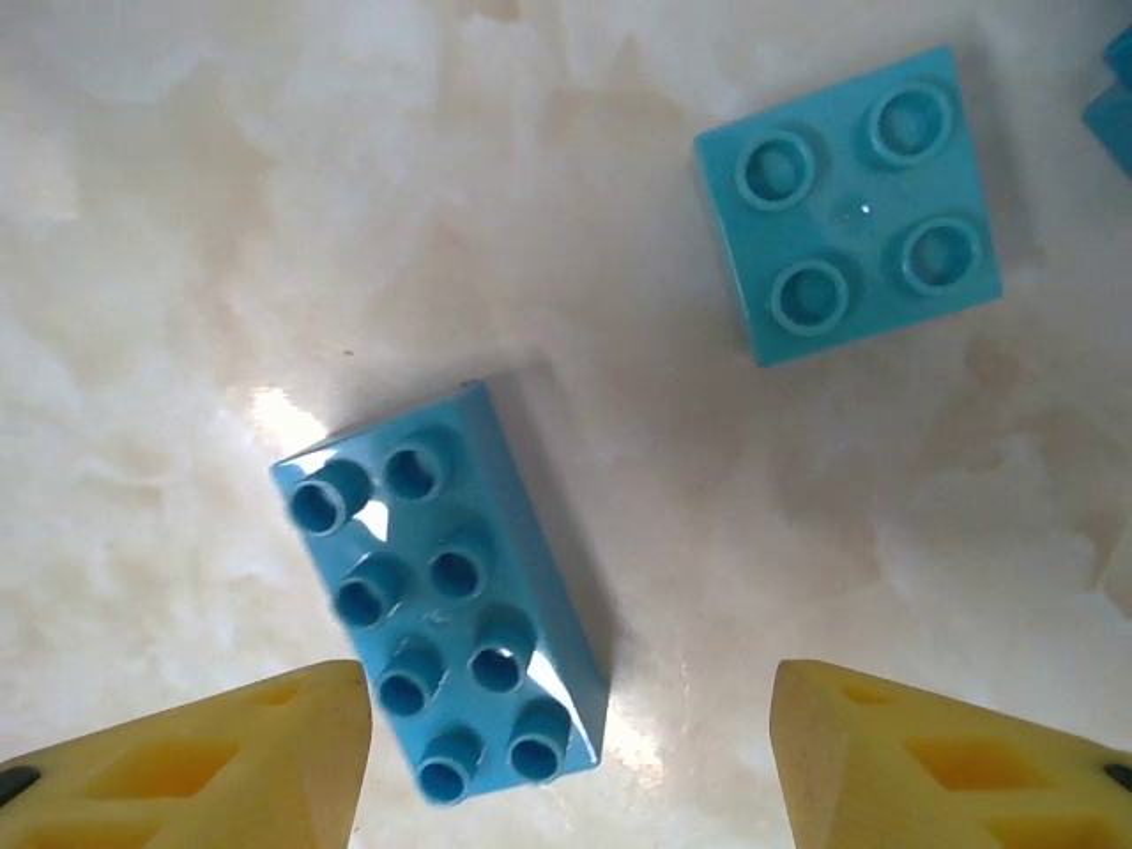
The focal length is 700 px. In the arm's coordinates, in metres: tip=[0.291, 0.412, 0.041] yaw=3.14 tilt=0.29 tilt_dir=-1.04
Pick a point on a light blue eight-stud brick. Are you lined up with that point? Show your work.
Light blue eight-stud brick: pixel (444, 593)
Going straight down, the gripper lands at: (596, 594)
Error right in the image ≈ -0.021 m
Error up in the image ≈ 0.009 m
Image right, in the arm's axes = (cos(yaw), sin(yaw)) = (cos(3.14), sin(3.14)) = (-1.000, 0.002)
Image up, in the arm's axes = (-sin(yaw), cos(yaw)) = (-0.002, -1.000)
Move = error right * image right + error up * image up = -0.021 * (-1.000, 0.002) + 0.009 * (-0.002, -1.000) = (0.021, -0.009) m
New position = tip + move = (0.291, 0.412) + (0.021, -0.009) = (0.312, 0.403) m
Distance to move = sqrt(0.021^2 + (-0.009)^2) = 0.023 m
Lined up (within 0.02 m)? 0.023 >= 0.02, so no
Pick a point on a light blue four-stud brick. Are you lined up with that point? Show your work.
Light blue four-stud brick: pixel (849, 202)
Going straight down, the gripper lands at: (596, 594)
Error right in the image ≈ 0.034 m
Error up in the image ≈ 0.064 m
Image right, in the arm's axes = (cos(yaw), sin(yaw)) = (cos(3.14), sin(3.14)) = (-1.000, 0.002)
Image up, in the arm's axes = (-sin(yaw), cos(yaw)) = (-0.002, -1.000)
Move = error right * image right + error up * image up = 0.034 * (-1.000, 0.002) + 0.064 * (-0.002, -1.000) = (-0.034, -0.064) m
New position = tip + move = (0.291, 0.412) + (-0.034, -0.064) = (0.257, 0.348) m
Distance to move = sqrt((-0.034)^2 + (-0.064)^2) = 0.072 m
Lined up (within 0.02 m)? 0.072 >= 0.02, so no
